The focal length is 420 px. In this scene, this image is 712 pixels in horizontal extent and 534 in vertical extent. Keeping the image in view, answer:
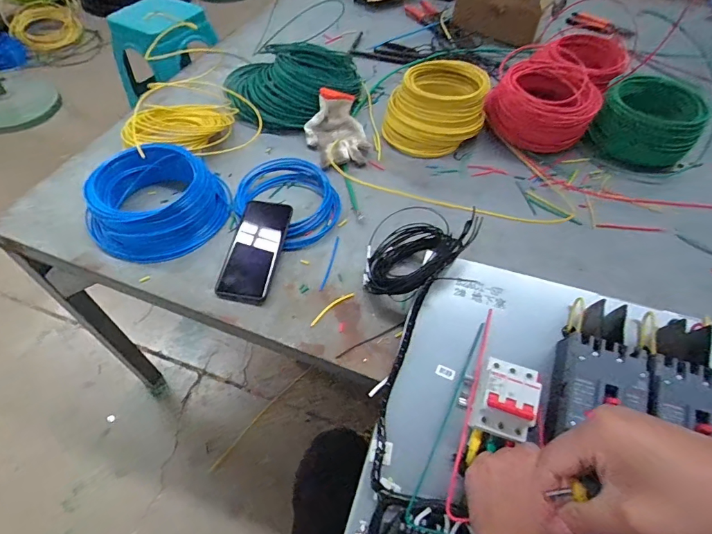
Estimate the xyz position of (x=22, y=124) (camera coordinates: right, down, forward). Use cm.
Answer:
(-145.2, -62.3, 184.2)

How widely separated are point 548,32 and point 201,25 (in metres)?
1.221

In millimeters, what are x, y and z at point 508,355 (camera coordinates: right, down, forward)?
(187, 108, 519)

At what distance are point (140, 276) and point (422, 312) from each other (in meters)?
0.408

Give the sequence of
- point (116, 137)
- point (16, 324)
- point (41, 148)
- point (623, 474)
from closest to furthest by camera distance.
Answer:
point (623, 474)
point (116, 137)
point (16, 324)
point (41, 148)

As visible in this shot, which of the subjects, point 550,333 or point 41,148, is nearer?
point 550,333

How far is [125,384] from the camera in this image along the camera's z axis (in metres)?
1.132

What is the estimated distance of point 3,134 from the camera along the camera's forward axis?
6.022 feet

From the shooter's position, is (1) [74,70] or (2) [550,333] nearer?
(2) [550,333]

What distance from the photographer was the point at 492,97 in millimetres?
813

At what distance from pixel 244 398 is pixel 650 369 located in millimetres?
947

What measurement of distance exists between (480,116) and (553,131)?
0.430 ft

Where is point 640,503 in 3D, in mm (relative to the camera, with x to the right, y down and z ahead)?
(177, 147, 263)

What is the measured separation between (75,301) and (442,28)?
102.1 centimetres

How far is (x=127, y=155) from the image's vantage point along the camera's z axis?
64.2 cm

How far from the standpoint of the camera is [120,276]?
613 mm

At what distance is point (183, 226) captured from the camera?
0.673 m

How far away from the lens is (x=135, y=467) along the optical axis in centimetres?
106.1

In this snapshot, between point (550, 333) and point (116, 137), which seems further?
point (116, 137)

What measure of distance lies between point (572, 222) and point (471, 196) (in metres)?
0.170

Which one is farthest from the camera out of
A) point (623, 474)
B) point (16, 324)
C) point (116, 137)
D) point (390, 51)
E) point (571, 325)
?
point (16, 324)

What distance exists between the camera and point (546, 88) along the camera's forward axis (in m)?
0.824

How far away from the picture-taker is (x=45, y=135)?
1.868 meters
